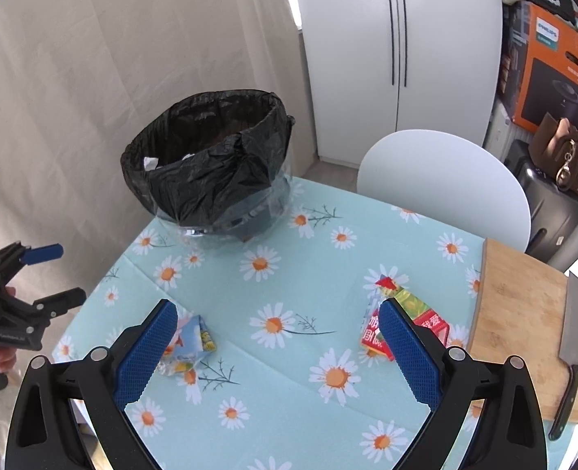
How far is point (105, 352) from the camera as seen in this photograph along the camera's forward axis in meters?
0.060

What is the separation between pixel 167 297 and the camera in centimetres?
35.3

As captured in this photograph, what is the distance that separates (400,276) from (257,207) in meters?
0.216

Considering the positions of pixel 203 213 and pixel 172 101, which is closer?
pixel 203 213

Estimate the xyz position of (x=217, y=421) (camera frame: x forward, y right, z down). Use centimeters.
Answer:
(23.5, -8.3, 22.7)

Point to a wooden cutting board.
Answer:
(528, 327)

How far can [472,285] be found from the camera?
0.289 m

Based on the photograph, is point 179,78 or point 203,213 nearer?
point 203,213

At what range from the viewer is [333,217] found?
40.3 centimetres

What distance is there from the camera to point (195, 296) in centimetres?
34.8

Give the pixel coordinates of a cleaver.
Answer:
(573, 347)

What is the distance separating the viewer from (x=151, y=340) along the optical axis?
0.262 feet

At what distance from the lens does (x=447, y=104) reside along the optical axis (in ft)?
3.007

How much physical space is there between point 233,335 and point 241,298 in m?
0.056

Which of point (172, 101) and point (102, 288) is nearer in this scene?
point (102, 288)

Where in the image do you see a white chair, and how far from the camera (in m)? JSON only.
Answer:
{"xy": [447, 184], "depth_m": 0.414}

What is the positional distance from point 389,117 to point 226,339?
130.0cm

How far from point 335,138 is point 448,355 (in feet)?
5.068

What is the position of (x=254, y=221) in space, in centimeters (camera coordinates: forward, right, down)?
(33.7, -4.6, -1.8)

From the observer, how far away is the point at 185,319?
320mm
